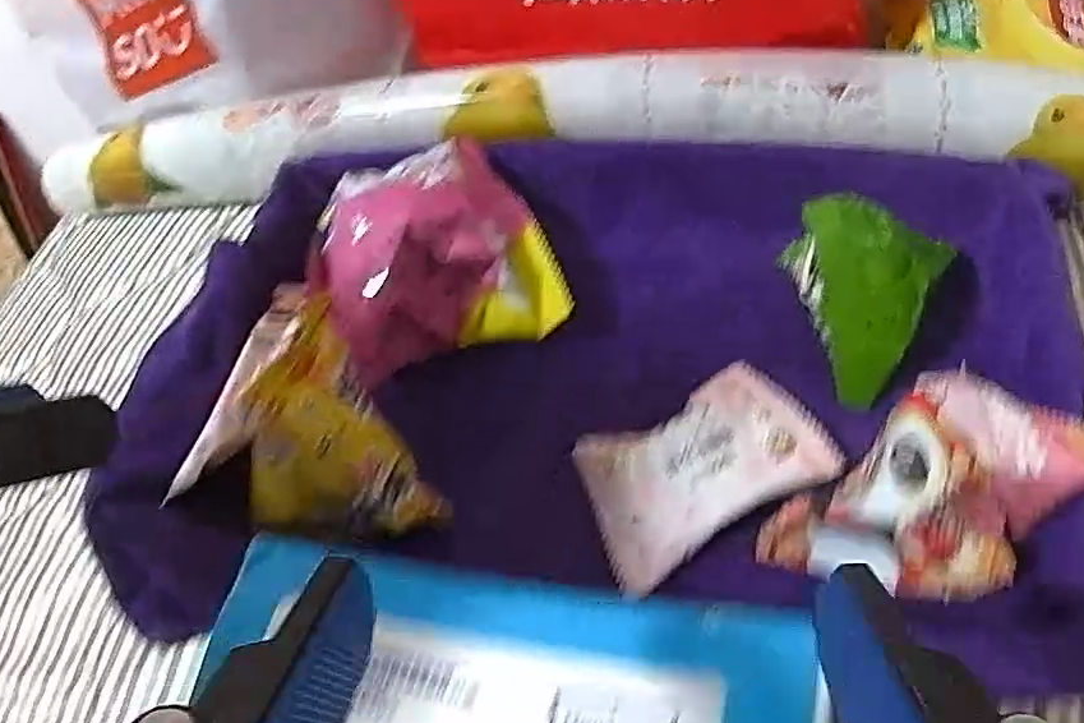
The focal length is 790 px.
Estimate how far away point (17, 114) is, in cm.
61.3
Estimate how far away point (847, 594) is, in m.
0.106
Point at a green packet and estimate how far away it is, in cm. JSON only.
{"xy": [859, 294], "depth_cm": 24.3}
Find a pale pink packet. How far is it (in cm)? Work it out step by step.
Location: (700, 473)
Edge pixels: (598, 526), (799, 402)
Span in the image = √((799 - 598)² + (526 - 402)²) = 236 px
Physical span ≈ 7.7 cm
Distance = focal length × physical span / span in the image = 790 × 7.7 / 236 = 25.8 cm
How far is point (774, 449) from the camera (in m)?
0.240
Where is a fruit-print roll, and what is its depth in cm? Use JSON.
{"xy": [770, 115], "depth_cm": 30.4}
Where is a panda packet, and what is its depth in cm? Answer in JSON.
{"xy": [936, 492], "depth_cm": 18.2}
